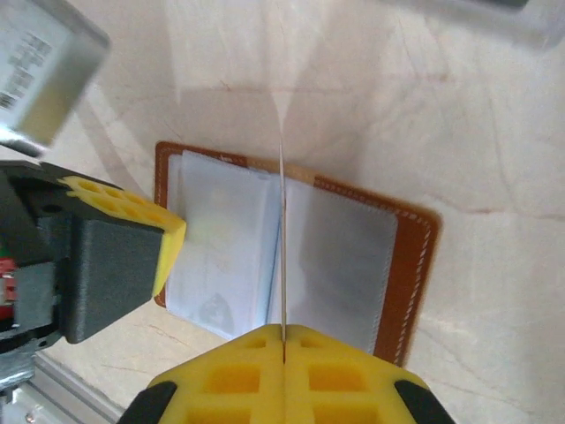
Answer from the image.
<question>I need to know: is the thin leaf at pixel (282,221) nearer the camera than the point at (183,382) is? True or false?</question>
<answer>False</answer>
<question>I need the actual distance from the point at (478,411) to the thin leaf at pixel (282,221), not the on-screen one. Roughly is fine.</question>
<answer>Looks like 12 centimetres.</answer>
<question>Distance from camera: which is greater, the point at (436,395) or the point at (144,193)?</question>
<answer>The point at (144,193) is the more distant one.</answer>
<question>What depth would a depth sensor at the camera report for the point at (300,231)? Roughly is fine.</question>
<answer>The camera is 17 centimetres from the point at (300,231).</answer>
